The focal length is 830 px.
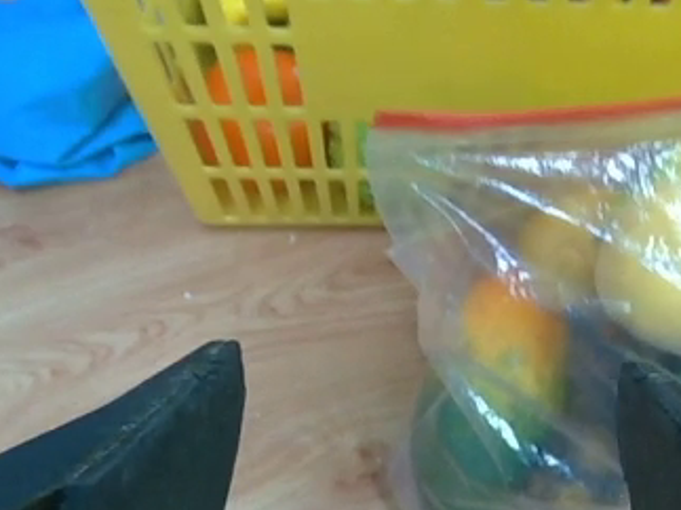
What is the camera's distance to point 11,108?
45.5 cm

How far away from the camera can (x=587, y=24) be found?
306 mm

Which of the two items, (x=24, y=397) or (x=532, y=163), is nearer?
(x=532, y=163)

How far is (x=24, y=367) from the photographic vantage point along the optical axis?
426 millimetres

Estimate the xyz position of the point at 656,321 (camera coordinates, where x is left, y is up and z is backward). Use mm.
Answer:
(-103, -22, -259)

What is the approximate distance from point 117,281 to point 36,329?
46 millimetres

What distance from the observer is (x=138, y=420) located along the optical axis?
109mm

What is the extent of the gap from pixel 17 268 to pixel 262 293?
0.130 metres

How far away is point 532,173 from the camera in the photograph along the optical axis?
0.255m

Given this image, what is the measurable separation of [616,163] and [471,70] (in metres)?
0.098

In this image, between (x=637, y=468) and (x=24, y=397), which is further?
(x=24, y=397)

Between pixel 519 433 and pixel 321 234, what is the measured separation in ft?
0.645

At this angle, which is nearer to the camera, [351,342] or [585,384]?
[585,384]

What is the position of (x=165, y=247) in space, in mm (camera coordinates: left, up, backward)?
(94, 4, -463)

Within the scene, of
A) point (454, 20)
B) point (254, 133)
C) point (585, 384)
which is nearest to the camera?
point (585, 384)

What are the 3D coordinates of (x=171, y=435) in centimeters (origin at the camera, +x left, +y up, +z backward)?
(2.3, -2.5, -11.7)

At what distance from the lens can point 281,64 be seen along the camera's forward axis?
13.36 inches

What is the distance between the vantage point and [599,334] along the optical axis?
0.269 metres

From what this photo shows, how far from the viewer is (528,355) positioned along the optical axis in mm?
281

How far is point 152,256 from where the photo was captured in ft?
1.509

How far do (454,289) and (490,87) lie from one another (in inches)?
4.24

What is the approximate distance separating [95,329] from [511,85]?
0.244m

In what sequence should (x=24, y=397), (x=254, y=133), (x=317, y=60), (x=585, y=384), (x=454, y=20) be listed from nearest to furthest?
(x=585, y=384) < (x=454, y=20) < (x=317, y=60) < (x=254, y=133) < (x=24, y=397)
